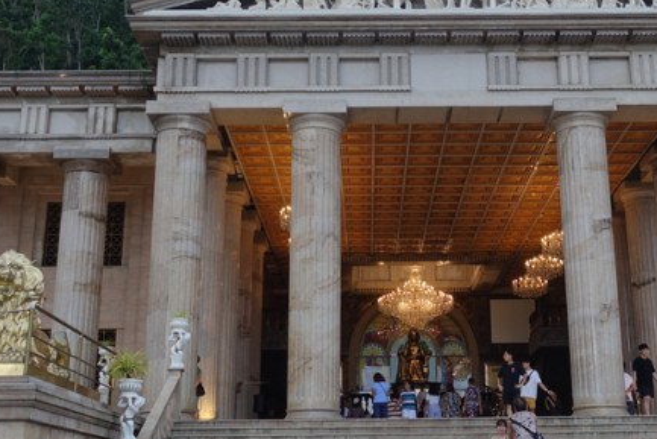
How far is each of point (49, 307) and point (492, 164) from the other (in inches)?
502

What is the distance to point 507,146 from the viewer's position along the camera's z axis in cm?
2561

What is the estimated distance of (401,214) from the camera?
32510 millimetres

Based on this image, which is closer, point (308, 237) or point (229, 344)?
point (308, 237)

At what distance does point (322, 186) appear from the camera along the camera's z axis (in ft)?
71.0

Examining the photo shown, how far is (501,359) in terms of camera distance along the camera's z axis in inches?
1431

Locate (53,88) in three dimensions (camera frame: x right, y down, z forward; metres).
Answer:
(-7.27, -3.48, 25.54)

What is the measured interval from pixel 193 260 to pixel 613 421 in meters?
9.69

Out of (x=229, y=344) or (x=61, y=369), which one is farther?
(x=229, y=344)

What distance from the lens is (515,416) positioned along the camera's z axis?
45.3 feet

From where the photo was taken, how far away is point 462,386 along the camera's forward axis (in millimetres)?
37024

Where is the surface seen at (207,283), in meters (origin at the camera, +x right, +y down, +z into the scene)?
(-3.13, 1.64, 24.86)

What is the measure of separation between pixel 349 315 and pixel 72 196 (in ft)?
50.9

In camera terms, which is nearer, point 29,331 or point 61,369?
point 29,331

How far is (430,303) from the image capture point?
92.8 ft

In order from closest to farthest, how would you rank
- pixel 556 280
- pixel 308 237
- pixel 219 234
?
pixel 308 237
pixel 219 234
pixel 556 280

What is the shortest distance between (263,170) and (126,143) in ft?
14.8

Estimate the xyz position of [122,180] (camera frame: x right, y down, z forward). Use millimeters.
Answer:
(-6002, -1165, 28049)

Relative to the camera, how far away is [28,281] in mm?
12873

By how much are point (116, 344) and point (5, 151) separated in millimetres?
6255

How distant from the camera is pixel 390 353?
3797 centimetres

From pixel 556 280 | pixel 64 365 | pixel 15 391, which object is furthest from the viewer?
pixel 556 280

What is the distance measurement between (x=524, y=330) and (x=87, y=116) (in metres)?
19.3
